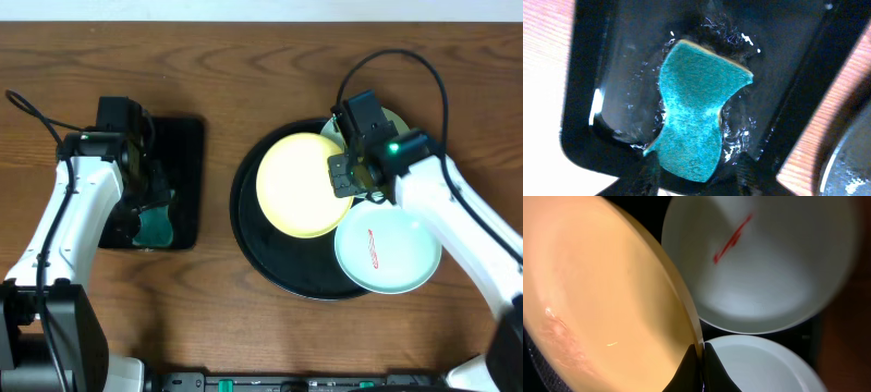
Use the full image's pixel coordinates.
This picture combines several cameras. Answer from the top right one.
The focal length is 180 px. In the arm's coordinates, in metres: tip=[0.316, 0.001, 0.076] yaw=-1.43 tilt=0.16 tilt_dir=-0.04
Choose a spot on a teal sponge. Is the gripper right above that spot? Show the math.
Teal sponge: at (699, 109)
Going straight down, the gripper lands at: (695, 121)
Gap right in the image ≈ 0.004 m
Gap up in the image ≈ 0.012 m
Image right, in the arm's axes = (cos(yaw), sin(yaw)) = (cos(-1.43), sin(-1.43)) = (0.140, -0.990)
Image up, in the arm's axes = (-sin(yaw), cos(yaw)) = (0.990, 0.140)
Move = gap right × image right + gap up × image up = 0.004 × (0.140, -0.990) + 0.012 × (0.990, 0.140) = (0.012, -0.002) m
Target = tip + move = (0.316, 0.001) + (0.012, -0.002) = (0.328, -0.001) m
Length of the move = √(0.012² + (-0.002)²) = 0.012 m
Lined up (within 0.02 m)? 0.012 < 0.02, so yes
